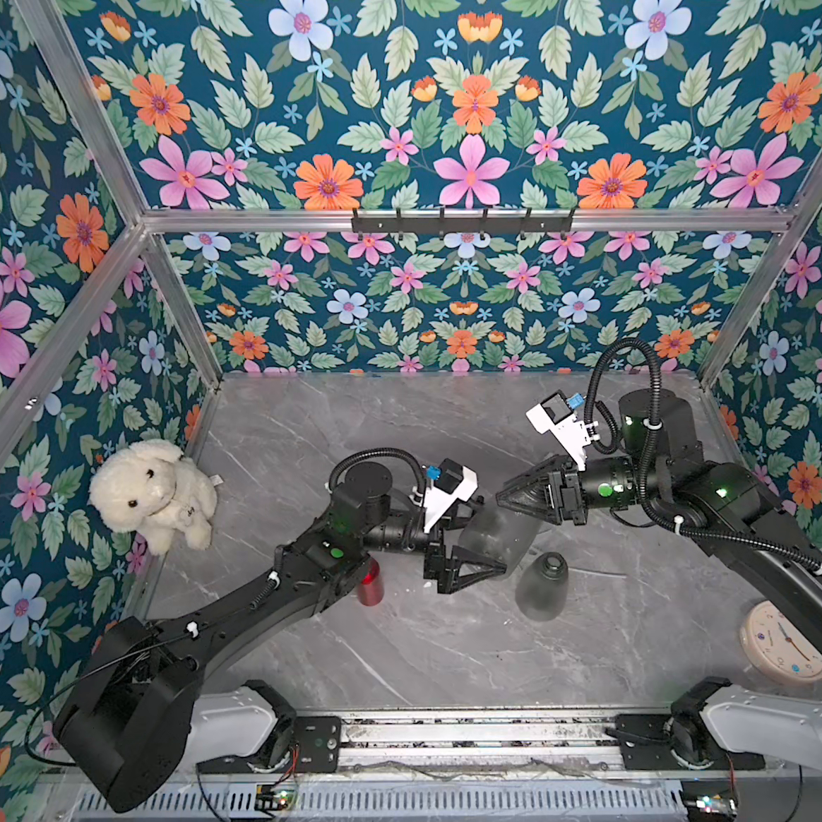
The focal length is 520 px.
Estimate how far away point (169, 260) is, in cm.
102.4
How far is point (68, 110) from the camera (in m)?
0.791
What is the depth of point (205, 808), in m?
0.708
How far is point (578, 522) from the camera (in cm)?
56.8
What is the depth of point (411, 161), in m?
0.880
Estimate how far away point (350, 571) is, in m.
0.613
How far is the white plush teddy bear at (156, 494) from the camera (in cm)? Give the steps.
Actual size ≈ 22.4 cm
Edges: (101, 458), (211, 531)
Apparent size = √((211 - 101)² + (531 - 458)²) = 132 px
Depth = focal length · actual size / apparent size = 520 · 22.4 / 132 = 88.2 cm
